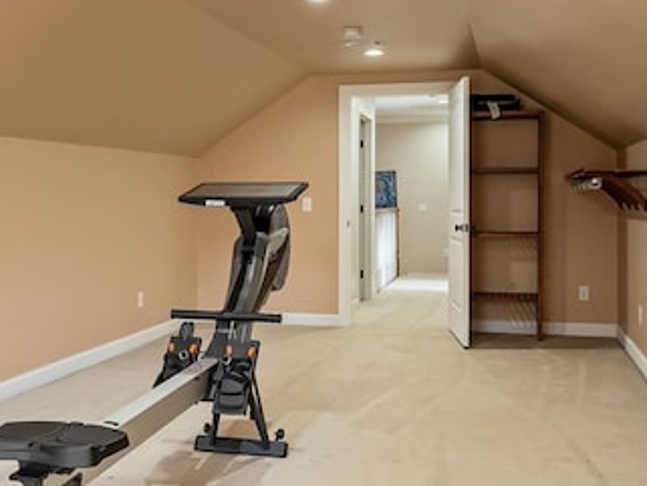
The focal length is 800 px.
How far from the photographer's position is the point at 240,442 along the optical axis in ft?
11.6

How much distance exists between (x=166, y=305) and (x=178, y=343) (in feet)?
9.76

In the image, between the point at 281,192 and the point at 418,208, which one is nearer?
the point at 281,192

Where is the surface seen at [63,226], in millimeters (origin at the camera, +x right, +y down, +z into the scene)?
(-1618, -101, 4840)

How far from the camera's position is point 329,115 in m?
6.63

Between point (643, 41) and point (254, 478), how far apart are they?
2216mm

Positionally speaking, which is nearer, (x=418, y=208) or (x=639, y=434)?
(x=639, y=434)

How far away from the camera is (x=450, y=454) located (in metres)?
3.55

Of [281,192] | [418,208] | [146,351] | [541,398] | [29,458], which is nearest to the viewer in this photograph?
[29,458]

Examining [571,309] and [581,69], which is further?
[571,309]

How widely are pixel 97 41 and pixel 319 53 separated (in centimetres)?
210

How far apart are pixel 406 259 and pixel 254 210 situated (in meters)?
7.54

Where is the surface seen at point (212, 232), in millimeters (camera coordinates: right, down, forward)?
(-967, -90, 6847)

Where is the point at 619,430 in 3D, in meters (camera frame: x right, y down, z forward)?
(1.39, 0.88, 3.93)

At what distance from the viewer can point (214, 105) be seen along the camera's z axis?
19.1 ft

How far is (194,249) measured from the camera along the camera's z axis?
22.4ft

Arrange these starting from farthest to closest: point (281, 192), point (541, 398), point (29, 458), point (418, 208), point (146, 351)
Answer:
point (418, 208)
point (146, 351)
point (541, 398)
point (281, 192)
point (29, 458)

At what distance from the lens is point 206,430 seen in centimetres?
362

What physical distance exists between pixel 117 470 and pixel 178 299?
3316 millimetres

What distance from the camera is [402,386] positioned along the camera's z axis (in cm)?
475

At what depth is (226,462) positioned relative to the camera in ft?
11.1

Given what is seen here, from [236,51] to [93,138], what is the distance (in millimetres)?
1080

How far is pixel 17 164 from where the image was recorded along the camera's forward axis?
4.37 m
